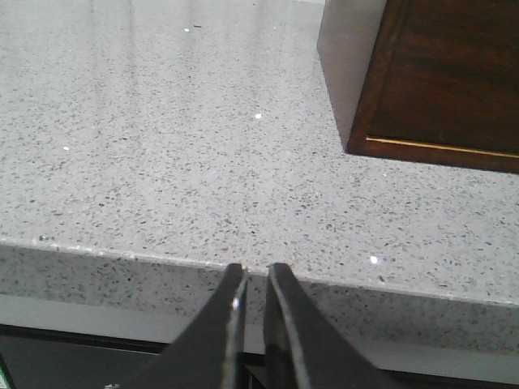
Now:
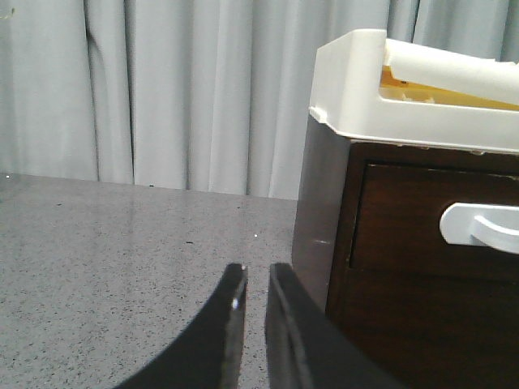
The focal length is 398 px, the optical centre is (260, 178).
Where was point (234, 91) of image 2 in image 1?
out of view
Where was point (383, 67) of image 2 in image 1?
out of view
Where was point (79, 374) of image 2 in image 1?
[71, 116]
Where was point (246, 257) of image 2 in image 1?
[265, 43]
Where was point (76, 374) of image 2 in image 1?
[68, 116]
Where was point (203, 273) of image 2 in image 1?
[215, 52]
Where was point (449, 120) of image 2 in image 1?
out of view
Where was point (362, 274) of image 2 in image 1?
out of view
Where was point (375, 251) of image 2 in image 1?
out of view
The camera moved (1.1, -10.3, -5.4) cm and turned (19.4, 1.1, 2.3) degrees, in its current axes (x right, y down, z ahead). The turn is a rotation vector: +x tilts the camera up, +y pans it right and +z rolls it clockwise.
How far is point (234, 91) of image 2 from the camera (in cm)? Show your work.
In image 1: out of view, so can't triangulate
Estimated depth ~ 77.1 cm
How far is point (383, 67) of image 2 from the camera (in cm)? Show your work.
In image 1: out of view, so can't triangulate
Estimated depth ~ 27.0 cm
